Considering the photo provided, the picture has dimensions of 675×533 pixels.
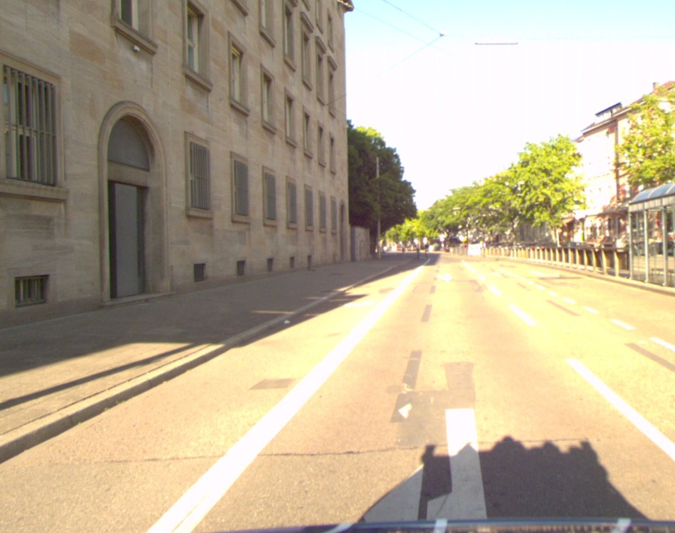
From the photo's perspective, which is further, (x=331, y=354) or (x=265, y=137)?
(x=265, y=137)

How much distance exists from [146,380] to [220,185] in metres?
12.5

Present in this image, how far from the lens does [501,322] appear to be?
1062 centimetres

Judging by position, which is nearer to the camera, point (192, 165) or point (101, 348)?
point (101, 348)

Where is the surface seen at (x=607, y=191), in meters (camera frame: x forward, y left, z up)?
(59.37, -32.37, 8.96)

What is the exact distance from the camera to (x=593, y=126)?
61115mm

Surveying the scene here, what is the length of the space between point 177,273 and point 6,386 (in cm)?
906

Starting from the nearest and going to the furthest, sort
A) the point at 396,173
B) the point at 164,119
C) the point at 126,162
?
the point at 126,162 < the point at 164,119 < the point at 396,173

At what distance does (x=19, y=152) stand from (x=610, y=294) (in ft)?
45.2

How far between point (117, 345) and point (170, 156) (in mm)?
7551

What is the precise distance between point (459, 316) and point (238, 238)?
1075cm

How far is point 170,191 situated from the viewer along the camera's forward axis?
15736 millimetres

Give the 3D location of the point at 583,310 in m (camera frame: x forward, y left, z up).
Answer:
(11.46, -5.64, -1.01)

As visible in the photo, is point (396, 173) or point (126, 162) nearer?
point (126, 162)

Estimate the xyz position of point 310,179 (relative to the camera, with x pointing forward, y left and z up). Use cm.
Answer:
(3044, 119, 484)

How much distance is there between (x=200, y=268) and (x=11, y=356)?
8.91 meters

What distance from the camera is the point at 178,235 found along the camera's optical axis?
16.2m

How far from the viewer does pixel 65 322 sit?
11.8 meters

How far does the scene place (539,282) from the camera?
19.2 m

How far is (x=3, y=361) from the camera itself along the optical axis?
27.8 feet

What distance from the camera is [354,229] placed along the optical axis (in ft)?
161

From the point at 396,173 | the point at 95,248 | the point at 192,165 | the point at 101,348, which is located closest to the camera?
the point at 101,348

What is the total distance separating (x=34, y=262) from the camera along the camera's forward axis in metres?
11.1
